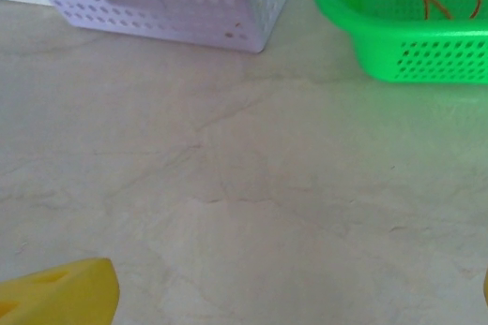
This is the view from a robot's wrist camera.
Robot self-check: advance 11 cm in gripper direction; still short of the green basket at (467, 51)? (Use "skip" if it's out of view.)
yes

